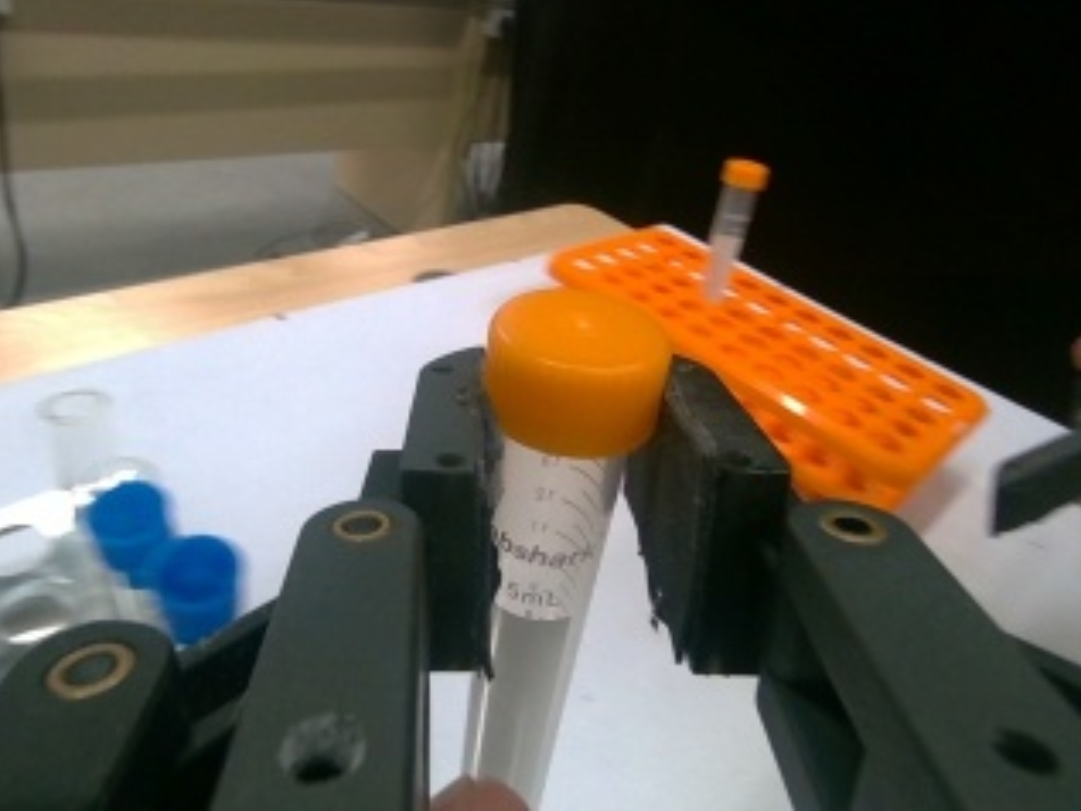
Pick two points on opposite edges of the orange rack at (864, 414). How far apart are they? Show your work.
Real size ≈ 23.9 cm
Edges: (553, 258), (933, 466)
Size in pixels = √((933 - 553)² + (466 - 258)²) = 433 px
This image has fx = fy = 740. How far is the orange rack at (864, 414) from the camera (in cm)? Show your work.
Distance from the camera = focal length · real size / size in pixels = 740 · 23.9 / 433 = 40.8 cm
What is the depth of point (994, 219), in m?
0.975
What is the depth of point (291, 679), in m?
0.055
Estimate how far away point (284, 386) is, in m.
0.392
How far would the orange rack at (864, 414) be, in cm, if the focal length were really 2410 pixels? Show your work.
Distance from the camera = focal length · real size / size in pixels = 2410 · 23.9 / 433 = 133.0 cm
